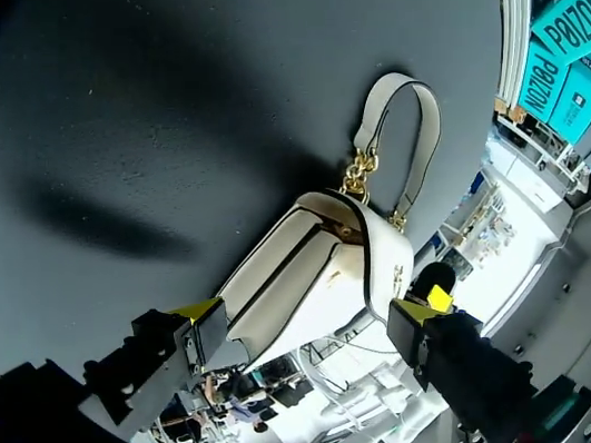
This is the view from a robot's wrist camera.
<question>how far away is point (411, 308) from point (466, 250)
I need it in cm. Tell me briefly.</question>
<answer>In the real scene, point (466, 250) and point (411, 308) are separated by 557.1 cm, point to point.</answer>
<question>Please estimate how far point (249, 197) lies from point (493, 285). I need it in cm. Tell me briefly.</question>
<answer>From point (249, 197) to point (493, 285) it is 581.8 cm.</answer>
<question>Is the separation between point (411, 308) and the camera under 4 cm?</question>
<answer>No</answer>
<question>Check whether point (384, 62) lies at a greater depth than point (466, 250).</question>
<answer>No</answer>
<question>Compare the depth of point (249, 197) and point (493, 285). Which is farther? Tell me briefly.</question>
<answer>Of point (249, 197) and point (493, 285), the one sitting further away is point (493, 285).</answer>
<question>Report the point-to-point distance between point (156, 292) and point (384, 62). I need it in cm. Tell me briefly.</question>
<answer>The actual distance between point (156, 292) and point (384, 62) is close to 19.9 cm.</answer>
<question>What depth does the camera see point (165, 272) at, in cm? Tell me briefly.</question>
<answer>Point (165, 272) is at a depth of 12.3 cm.</answer>
